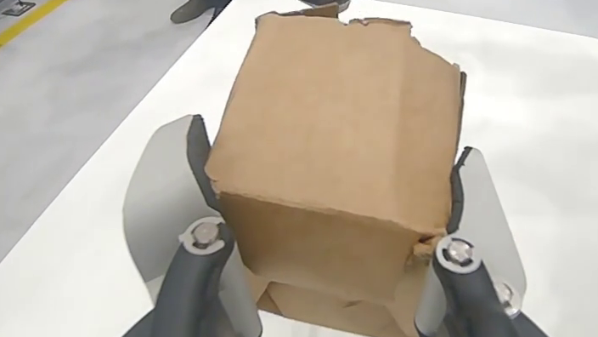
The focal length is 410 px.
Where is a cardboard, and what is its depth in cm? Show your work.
Location: (335, 148)
Edge pixels: (215, 140), (449, 193)
Size in the image = sqrt((449 - 215)^2 + (193 - 140)^2) = 240 px
Physical size ≈ 6.5 cm
Distance from the camera = focal length * physical size / size in the image = 410 * 6.5 / 240 = 11.1 cm
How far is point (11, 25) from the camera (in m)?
1.81
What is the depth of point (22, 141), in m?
1.29
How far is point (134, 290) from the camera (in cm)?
32.9
